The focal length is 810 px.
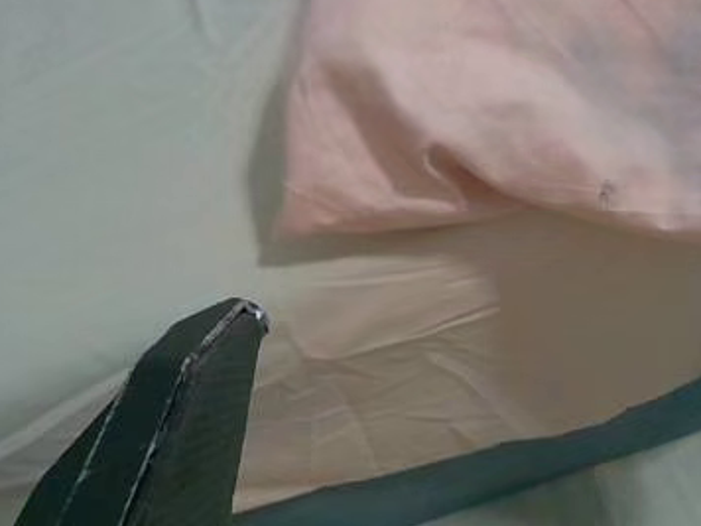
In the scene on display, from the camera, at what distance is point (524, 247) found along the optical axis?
1.280ft

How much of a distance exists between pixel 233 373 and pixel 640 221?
279mm

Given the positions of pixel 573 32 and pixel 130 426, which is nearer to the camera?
pixel 130 426

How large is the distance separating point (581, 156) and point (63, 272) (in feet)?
0.909

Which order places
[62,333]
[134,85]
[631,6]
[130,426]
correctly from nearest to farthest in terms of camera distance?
[130,426] < [631,6] < [62,333] < [134,85]

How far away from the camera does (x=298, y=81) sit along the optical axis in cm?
36.1

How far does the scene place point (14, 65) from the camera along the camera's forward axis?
0.547 m

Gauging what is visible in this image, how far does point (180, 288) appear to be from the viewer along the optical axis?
16.67 inches

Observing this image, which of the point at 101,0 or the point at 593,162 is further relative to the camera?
the point at 101,0

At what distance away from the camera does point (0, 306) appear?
43.9cm

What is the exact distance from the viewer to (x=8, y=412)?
41.7 centimetres

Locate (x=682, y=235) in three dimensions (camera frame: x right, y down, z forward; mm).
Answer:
(146, -12, 341)

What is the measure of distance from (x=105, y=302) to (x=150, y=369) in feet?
1.171

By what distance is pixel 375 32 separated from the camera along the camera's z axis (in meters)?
0.348

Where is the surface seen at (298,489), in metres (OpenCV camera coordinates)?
(-0.034, 0.147, 0.531)

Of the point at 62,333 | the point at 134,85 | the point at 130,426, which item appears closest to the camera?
the point at 130,426

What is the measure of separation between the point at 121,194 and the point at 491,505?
0.454 m

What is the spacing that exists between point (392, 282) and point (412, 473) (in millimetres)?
274

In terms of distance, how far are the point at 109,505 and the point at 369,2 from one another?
310mm

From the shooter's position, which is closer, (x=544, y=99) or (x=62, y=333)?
(x=544, y=99)

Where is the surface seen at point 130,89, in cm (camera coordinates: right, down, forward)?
(-13.6, -10.8, 51.4)

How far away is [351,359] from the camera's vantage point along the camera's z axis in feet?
1.402

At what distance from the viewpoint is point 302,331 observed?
1.355 ft
